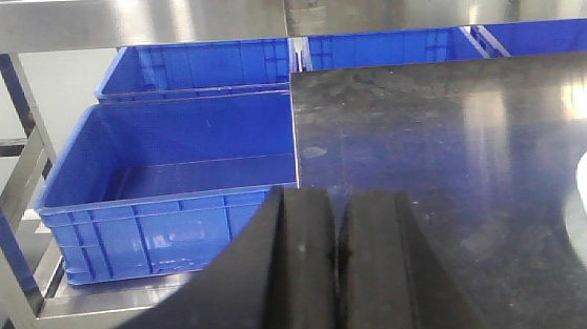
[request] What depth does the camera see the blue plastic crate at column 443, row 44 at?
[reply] 1.42 m.
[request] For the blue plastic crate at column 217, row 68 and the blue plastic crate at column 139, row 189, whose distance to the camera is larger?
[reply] The blue plastic crate at column 217, row 68.
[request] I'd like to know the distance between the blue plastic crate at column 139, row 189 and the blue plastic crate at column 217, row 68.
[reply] 0.45 m.
